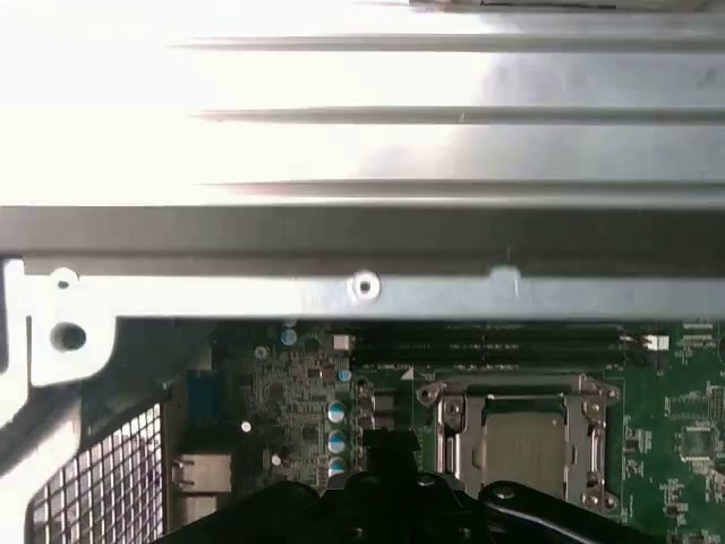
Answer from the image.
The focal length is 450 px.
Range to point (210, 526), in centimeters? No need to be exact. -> About 9 centimeters.
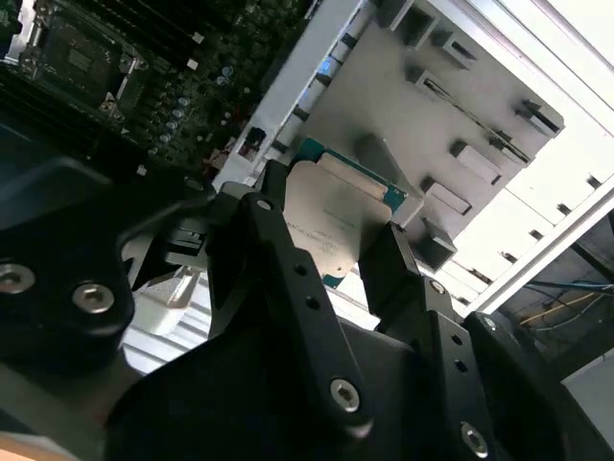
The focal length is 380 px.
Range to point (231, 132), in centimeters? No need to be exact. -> About 36 centimeters.
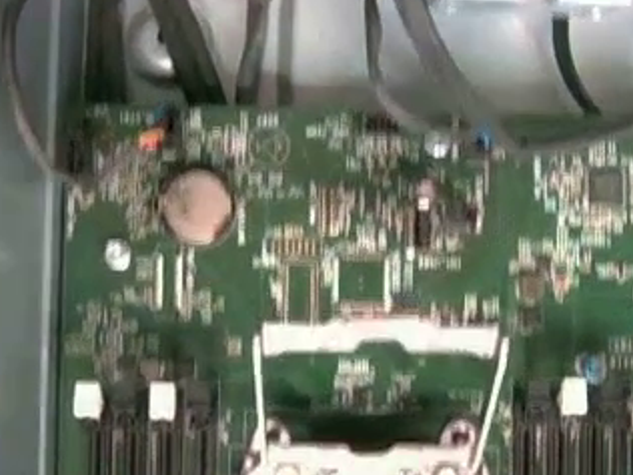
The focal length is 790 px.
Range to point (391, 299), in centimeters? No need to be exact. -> About 24 centimeters.
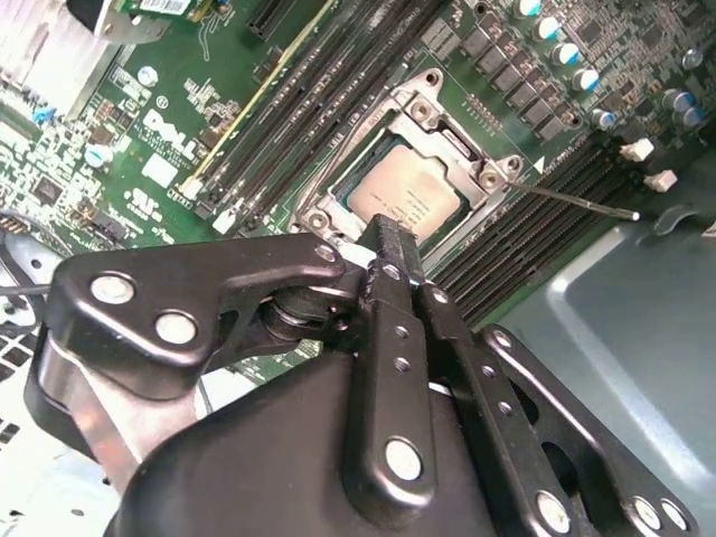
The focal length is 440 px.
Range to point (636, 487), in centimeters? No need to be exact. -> About 8 centimeters.
